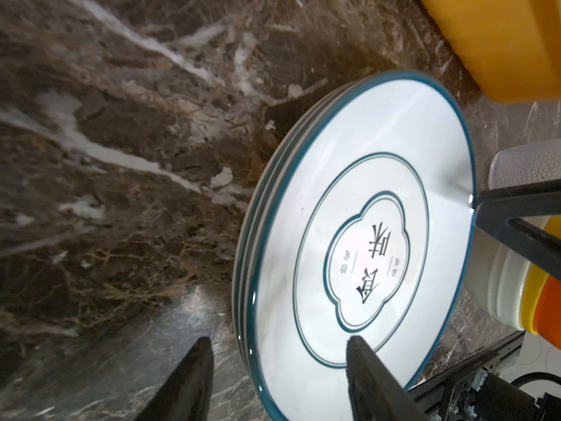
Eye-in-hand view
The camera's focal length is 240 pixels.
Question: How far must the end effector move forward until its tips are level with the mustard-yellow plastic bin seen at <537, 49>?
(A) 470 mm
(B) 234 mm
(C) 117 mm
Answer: (C) 117 mm

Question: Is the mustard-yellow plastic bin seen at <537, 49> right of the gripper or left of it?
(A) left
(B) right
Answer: (B) right

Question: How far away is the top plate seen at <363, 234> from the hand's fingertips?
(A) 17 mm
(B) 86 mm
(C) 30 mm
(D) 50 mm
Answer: (B) 86 mm

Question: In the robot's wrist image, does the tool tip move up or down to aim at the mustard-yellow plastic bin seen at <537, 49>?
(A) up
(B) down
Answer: (A) up

